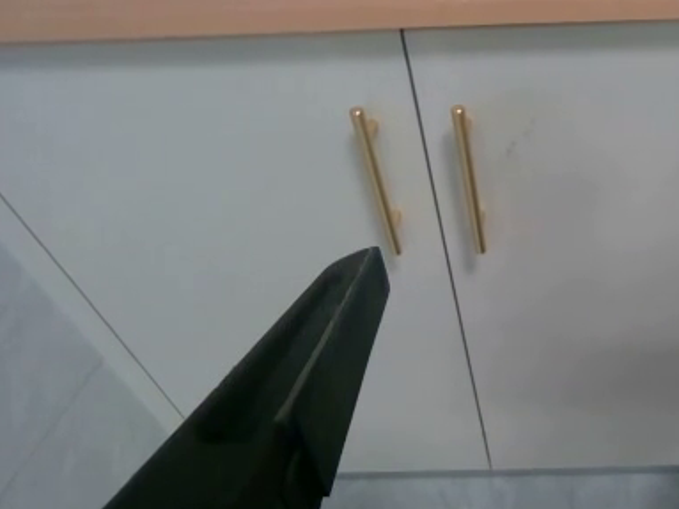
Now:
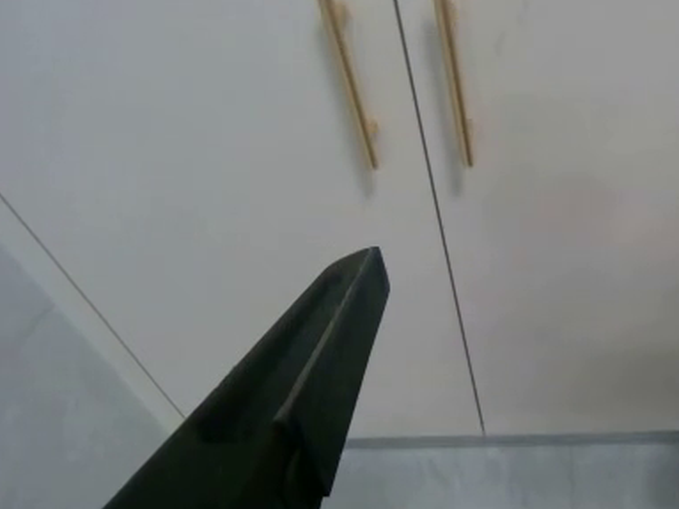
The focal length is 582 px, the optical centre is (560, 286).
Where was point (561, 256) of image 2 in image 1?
[563, 320]
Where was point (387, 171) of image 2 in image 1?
[408, 252]
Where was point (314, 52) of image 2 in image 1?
[347, 159]
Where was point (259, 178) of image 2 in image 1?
[294, 257]
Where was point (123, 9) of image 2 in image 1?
[182, 127]
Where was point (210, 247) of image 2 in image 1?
[246, 313]
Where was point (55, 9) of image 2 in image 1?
[125, 128]
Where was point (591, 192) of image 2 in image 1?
[590, 268]
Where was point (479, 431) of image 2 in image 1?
[485, 464]
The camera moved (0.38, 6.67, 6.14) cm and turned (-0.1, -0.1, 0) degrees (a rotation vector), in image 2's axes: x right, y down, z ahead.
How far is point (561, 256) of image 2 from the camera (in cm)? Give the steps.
In image 1: (563, 320)
Lens distortion: small
Without the rotation = (563, 320) rotated by (0.1, 0.1, 0) degrees = (564, 319)
Shift in y = 319 - 256 = 63 px
Pixels from centre = 319 - 286 = 33 px
Depth = (focal length × move down - pixels from centre × move ahead) / shift = (582 × 6.67 - 33 × 6.14) / 63 = (3881.94 - 202.62) / 63 = 3679.32 / 63 = 58.4 cm
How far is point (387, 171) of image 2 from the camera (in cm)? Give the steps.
In image 1: (408, 252)
Lens distortion: small
Without the rotation = (408, 252) rotated by (0.1, 0.1, 0) degrees = (409, 251)
Shift in y = 251 - 171 = 80 px
Pixels from centre = 251 - 286 = -35 px
Depth = (focal length × move down - pixels from centre × move ahead) / shift = (582 × 6.67 - (-35) × 6.14) / 80 = (3881.94 - (-214.9)) / 80 = 4096.84 / 80 = 51.2 cm
